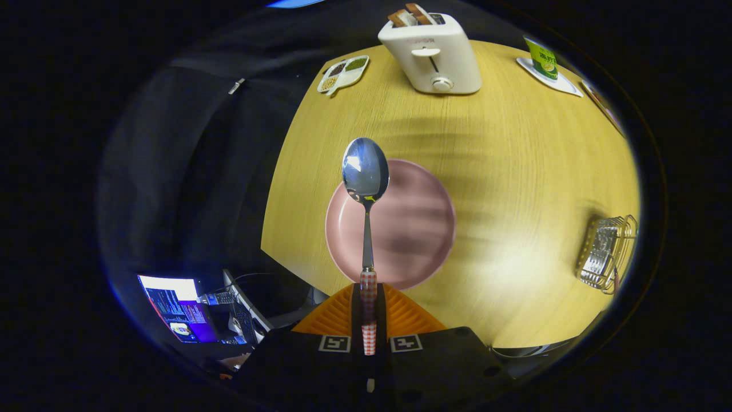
> Work out how far the pink plate near (422, 229) is from the camera's viewpoint.
24.9 cm.
> Taking 44 cm as the threshold, is the point at (473, 246) beyond it from the camera? Yes or no?
No.
> If I'm looking through this camera, how far away is the point at (497, 224)?
20.0 cm.
> Estimate how far the point at (497, 224) lies from the pink plate near (422, 229) in the physical scene.
10.4 cm.
> Is it the point at (472, 216) or the point at (313, 107) that's farther from the camera?
The point at (313, 107).
> Can you tell how far the point at (430, 293) is from the camera?
23.8 cm.
> What's the camera depth reading for the point at (435, 203)?
24.0 cm.
